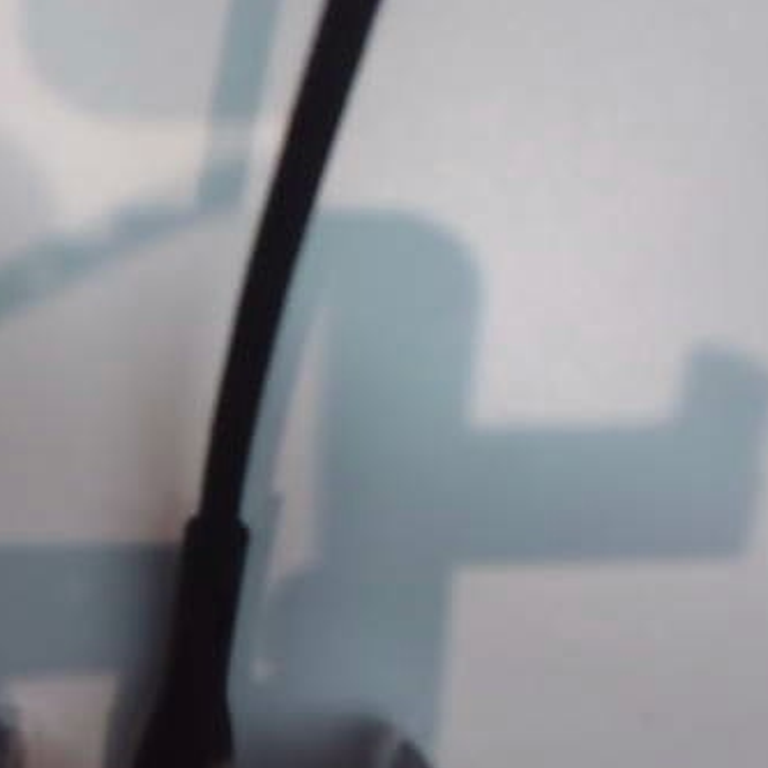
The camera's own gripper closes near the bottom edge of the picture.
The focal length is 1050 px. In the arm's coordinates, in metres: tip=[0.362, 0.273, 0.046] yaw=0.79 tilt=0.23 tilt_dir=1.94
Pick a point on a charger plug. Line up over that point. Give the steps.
Charger plug: pixel (187, 746)
Going straight down, the gripper lands at: (201, 748)
Error right in the picture ≈ -0.001 m
Error up in the picture ≈ 0.002 m
Picture right, in the arm's axes = (cos(yaw), sin(yaw)) = (cos(0.79), sin(0.79)) = (0.704, 0.710)
Picture up, in the arm's axes = (-sin(yaw), cos(yaw)) = (-0.710, 0.704)
Move = error right × picture right + error up × picture up = -0.001 × (0.704, 0.710) + 0.002 × (-0.710, 0.704) = (-0.002, 0.001) m
Goal = tip + move = (0.362, 0.273) + (-0.002, 0.001) = (0.360, 0.274) m
Length of the move = √((-0.002)² + 0.001²) = 0.002 m
Lined up already (within 0.02 m)? 0.002 < 0.02, so yes
